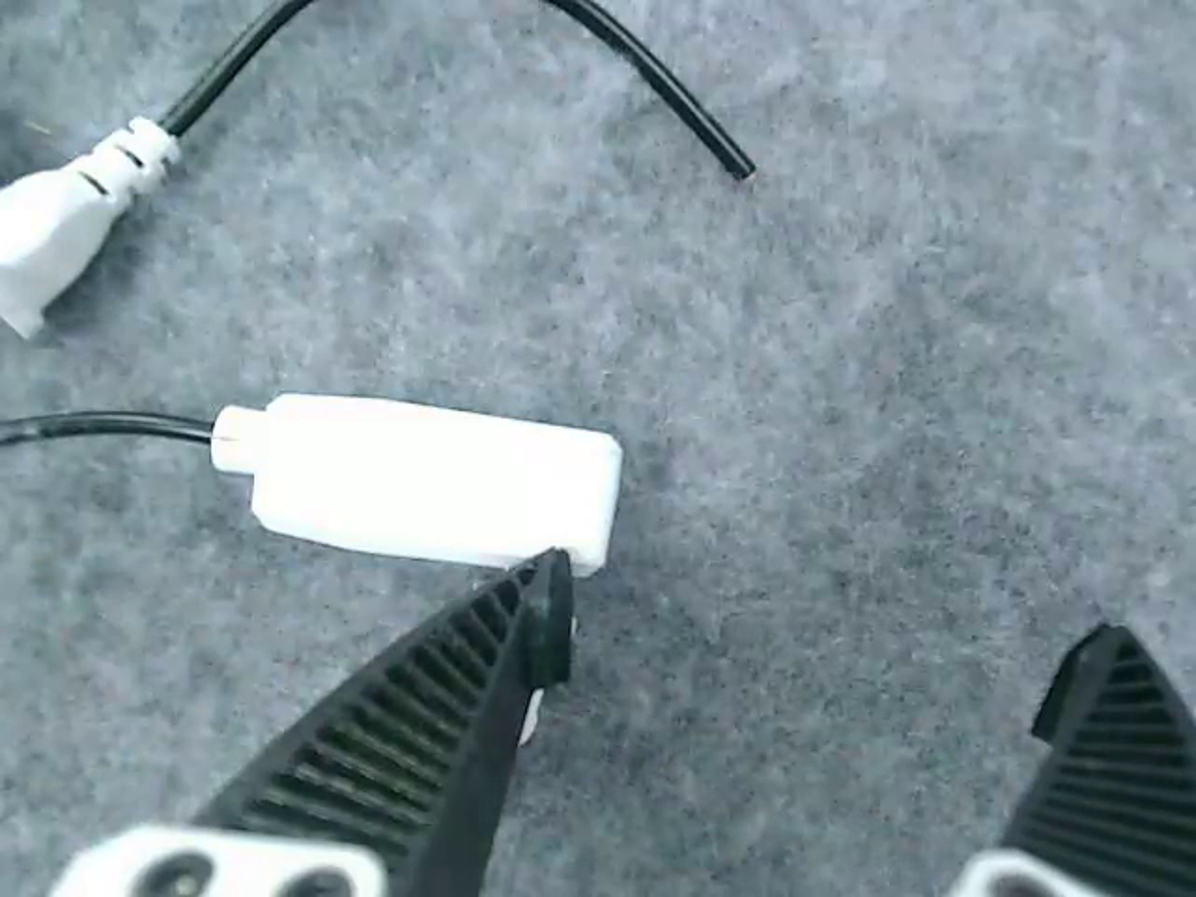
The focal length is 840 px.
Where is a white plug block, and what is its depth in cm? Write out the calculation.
Pixel: (432, 479)
Edge pixels: (213, 458), (615, 503)
Span in the image = √((615 - 213)² + (503 - 458)²) = 405 px
True span ≈ 6.3 cm
Distance = focal length × true span / span in the image = 840 × 6.3 / 405 = 13.1 cm
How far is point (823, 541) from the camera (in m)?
0.152
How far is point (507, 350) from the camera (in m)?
0.147
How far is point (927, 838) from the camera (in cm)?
14.8
